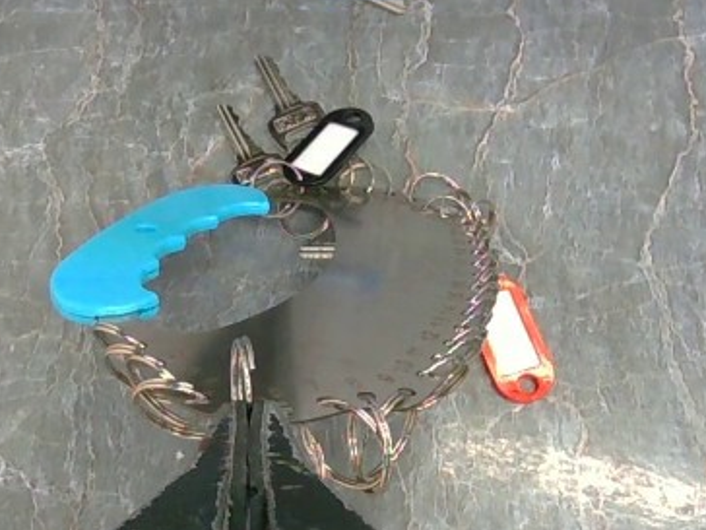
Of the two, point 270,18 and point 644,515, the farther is point 270,18.
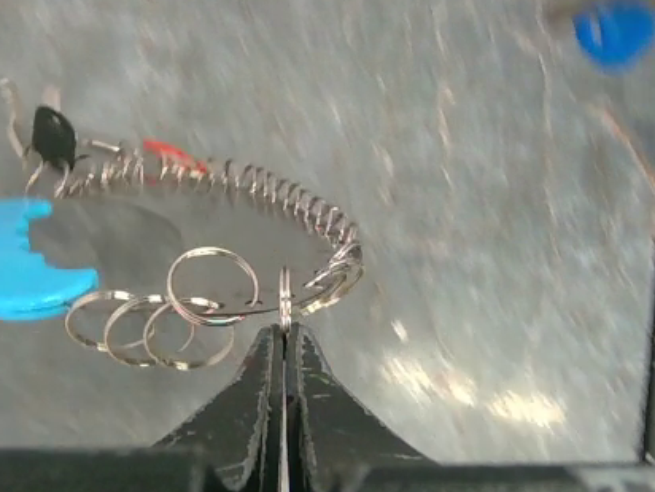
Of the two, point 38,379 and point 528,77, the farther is point 528,77.
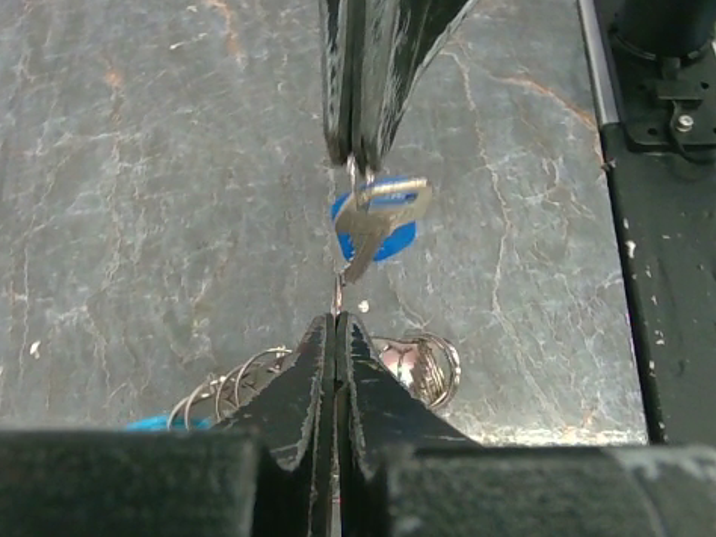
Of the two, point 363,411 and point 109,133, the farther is point 109,133.
